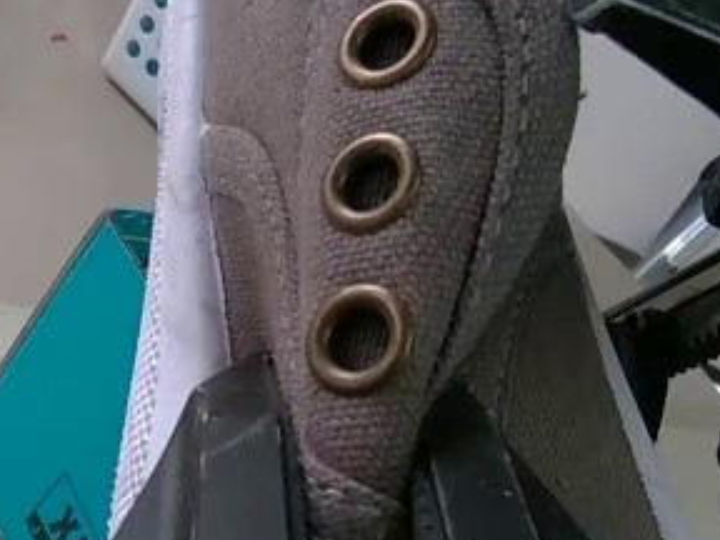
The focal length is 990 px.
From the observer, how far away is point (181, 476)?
68mm

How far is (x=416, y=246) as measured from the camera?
7.6 centimetres

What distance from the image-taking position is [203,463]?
0.068 metres

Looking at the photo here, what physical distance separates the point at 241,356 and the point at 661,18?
0.155 feet

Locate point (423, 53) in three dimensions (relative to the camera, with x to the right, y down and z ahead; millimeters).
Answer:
(5, -17, 80)

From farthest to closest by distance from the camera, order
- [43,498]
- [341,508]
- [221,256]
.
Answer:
[43,498] > [221,256] > [341,508]

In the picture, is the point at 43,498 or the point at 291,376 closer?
the point at 291,376

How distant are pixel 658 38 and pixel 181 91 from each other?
0.049m

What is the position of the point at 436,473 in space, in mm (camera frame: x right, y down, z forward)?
(5, 15, 71)

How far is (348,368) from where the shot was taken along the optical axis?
7.6 cm

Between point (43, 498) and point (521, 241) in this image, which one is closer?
point (521, 241)

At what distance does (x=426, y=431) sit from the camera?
0.246 ft

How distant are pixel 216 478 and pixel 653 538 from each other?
5.2 cm

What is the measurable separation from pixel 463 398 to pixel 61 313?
0.603 ft

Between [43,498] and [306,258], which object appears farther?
[43,498]

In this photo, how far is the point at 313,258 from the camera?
0.078 metres

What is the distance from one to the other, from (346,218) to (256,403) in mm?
16

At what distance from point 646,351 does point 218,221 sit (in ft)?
0.303

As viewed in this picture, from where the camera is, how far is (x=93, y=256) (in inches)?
9.39

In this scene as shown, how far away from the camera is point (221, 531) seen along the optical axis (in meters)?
0.063

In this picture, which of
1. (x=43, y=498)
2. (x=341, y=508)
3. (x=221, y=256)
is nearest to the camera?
(x=341, y=508)

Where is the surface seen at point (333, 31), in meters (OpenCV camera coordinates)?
(-0.003, -0.020, 0.086)

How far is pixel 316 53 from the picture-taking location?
0.285 feet
